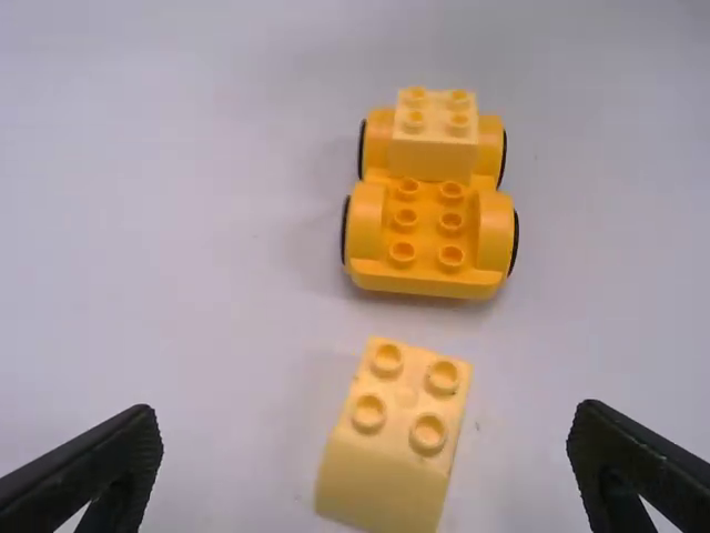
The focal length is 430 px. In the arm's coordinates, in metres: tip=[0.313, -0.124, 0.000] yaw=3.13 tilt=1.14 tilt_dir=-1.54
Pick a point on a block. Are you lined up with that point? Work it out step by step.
Block: pixel (391, 449)
Where the gripper would land if it went straight down: (372, 453)
Offset right in the picture ≈ 0.005 m
Offset up in the picture ≈ 0.001 m
Picture right, in the arm's axes = (cos(yaw), sin(yaw)) = (cos(3.13), sin(3.13)) = (-1.000, 0.012)
Picture up, in the arm's axes = (-sin(yaw), cos(yaw)) = (-0.012, -1.000)
Move = offset right × picture right + offset up × picture up = 0.005 × (-1.000, 0.012) + 0.001 × (-0.012, -1.000) = (-0.005, -0.001) m
New position = tip + move = (0.313, -0.124) + (-0.005, -0.001) = (0.308, -0.125) m
Length of the move = √((-0.005)² + (-0.001)²) = 0.005 m
Lined up (within 0.02 m)? 0.005 < 0.02, so yes
